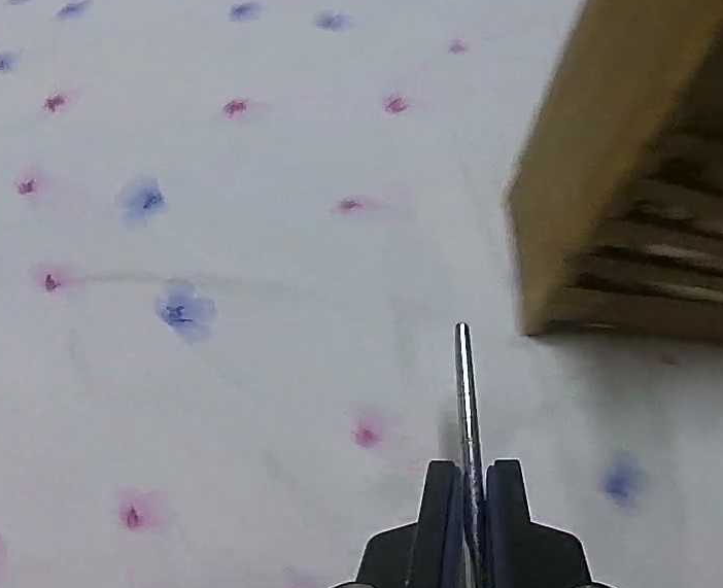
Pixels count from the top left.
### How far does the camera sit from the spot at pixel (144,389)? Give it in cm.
16.1 cm.

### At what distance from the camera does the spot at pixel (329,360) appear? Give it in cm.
17.3 cm.

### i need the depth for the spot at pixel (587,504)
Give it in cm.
16.1 cm.

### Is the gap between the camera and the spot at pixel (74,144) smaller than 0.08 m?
No.

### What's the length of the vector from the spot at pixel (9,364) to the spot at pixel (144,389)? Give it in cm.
4.2 cm.

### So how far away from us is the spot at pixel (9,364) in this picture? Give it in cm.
15.7 cm.

